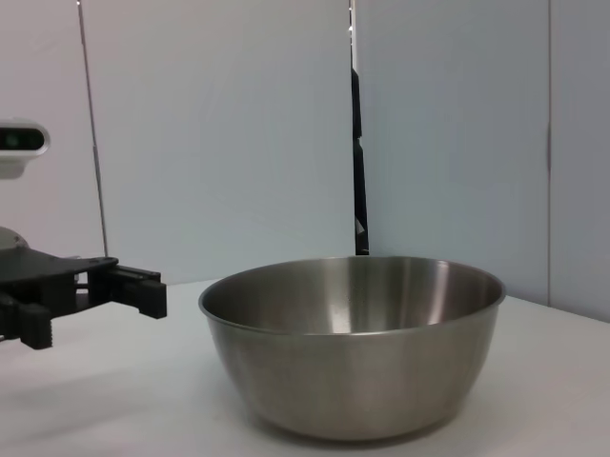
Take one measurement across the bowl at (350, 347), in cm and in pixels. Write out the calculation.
Physical span ≈ 17.7 cm
Edge pixels: (220, 354), (489, 342)
Span in pixels = sqrt((489 - 220)^2 + (354 - 342)^2) = 269 px
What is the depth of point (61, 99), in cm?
74.9
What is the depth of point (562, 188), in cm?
63.2
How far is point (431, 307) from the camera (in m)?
0.49
